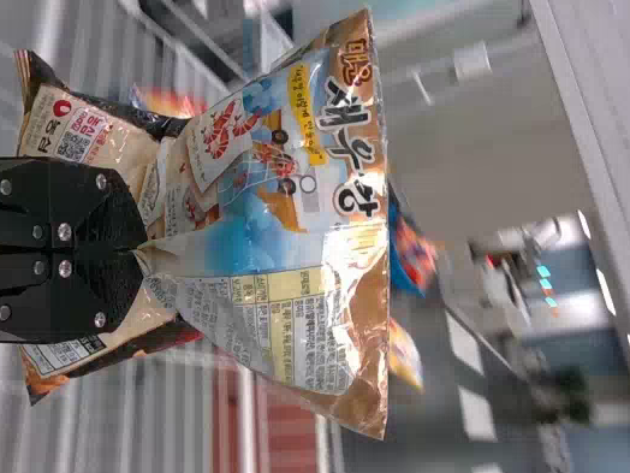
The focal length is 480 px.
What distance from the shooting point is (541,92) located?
1554 millimetres

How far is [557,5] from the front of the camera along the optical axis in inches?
17.22

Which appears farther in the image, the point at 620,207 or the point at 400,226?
the point at 400,226

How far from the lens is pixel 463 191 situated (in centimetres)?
187.2

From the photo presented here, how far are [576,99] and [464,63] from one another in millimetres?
1406

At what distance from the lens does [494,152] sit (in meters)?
1.66

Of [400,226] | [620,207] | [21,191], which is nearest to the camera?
[21,191]

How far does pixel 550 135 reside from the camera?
1.59m

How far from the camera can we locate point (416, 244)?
5.115ft

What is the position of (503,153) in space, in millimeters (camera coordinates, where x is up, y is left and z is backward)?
(290, -656, -1668)

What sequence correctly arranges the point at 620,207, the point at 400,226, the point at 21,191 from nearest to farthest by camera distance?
the point at 21,191, the point at 620,207, the point at 400,226

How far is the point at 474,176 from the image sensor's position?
5.856 feet

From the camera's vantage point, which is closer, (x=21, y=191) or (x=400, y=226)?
(x=21, y=191)

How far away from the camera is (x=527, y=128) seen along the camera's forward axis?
155.9 centimetres

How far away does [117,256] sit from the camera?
0.15 metres

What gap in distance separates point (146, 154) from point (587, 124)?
0.36m

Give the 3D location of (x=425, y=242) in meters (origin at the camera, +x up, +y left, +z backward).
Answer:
(-0.021, -0.368, -1.597)

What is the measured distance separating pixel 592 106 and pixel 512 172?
146.2cm

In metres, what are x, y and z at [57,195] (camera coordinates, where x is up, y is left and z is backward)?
(0.011, 0.069, -0.125)

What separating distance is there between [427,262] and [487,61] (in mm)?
712

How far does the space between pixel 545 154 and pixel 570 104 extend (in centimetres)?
140.8

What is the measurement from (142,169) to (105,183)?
32 mm
